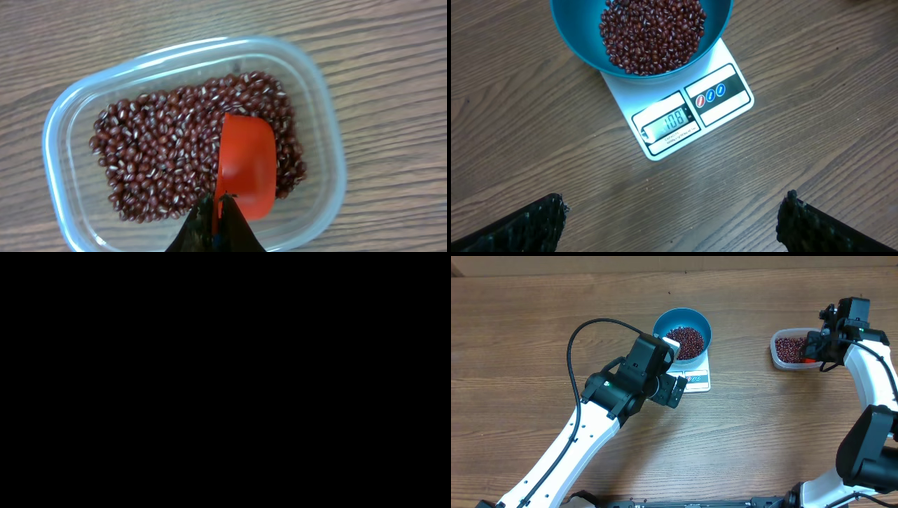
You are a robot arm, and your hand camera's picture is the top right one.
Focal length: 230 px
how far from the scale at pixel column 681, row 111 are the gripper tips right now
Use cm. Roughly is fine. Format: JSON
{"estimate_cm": 19}
